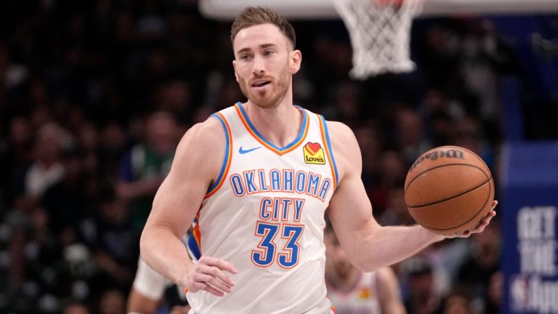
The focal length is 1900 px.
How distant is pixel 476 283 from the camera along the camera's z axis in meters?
20.0

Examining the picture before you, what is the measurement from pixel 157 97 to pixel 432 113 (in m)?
4.81

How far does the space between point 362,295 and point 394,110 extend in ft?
29.0

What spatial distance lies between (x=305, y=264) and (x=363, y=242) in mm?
607

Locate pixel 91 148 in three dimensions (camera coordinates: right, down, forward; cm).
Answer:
(-257, -11, 2592)

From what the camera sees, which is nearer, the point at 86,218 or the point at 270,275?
the point at 270,275

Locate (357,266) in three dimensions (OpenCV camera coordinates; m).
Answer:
(0.43, 0.60, 10.44)

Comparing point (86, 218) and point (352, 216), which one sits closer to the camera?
point (352, 216)

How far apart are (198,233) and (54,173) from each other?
14789 millimetres

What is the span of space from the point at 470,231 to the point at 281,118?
51.7 inches

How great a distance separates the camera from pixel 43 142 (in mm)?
24562

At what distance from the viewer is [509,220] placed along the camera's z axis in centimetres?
1762

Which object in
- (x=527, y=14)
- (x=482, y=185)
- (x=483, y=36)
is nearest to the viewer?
(x=482, y=185)

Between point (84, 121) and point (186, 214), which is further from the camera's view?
point (84, 121)

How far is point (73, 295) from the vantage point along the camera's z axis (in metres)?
21.5

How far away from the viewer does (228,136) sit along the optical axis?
9.74 m

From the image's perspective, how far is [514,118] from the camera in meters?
18.8

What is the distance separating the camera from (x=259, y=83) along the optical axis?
9664mm

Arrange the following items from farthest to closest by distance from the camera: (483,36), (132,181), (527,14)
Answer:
(483,36) > (132,181) > (527,14)

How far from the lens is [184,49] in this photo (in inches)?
1104

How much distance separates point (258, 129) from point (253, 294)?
3.13 ft

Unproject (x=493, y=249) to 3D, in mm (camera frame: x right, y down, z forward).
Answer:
(2285, 986, 20187)

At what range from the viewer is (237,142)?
32.0 ft
